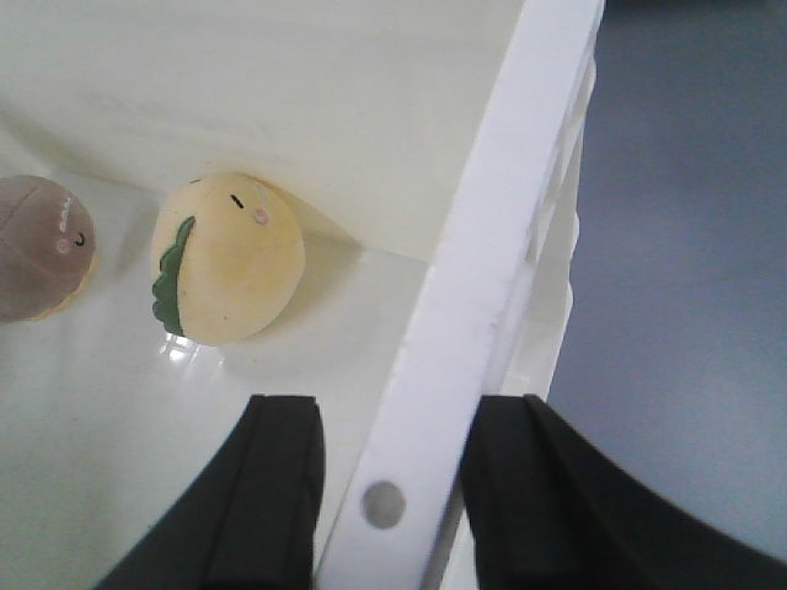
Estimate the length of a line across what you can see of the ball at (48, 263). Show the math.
Physical size ≈ 8.2 cm
Endpoints: (48, 180), (48, 314)
Apparent size = 314 − 180 = 134 px
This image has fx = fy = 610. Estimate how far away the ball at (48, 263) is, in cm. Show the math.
Depth = focal length × physical size / apparent size = 610 × 8.2 / 134 = 37.3 cm
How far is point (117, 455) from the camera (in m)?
0.338
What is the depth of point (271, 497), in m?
0.080
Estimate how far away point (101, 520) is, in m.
0.328
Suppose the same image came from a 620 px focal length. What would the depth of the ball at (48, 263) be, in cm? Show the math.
Depth = focal length × physical size / apparent size = 620 × 8.2 / 134 = 37.9 cm
